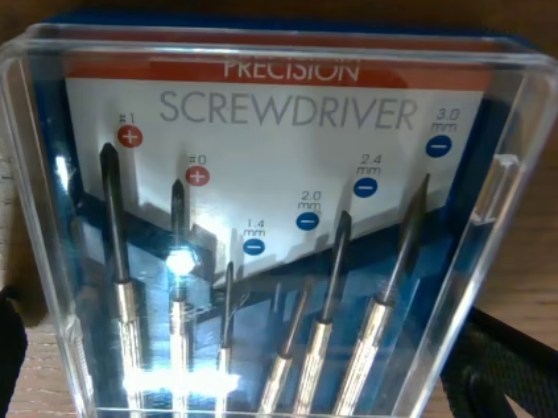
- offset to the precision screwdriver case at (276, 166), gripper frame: Right: 0.009 metres / up: 0.043 metres / back: 0.005 metres.
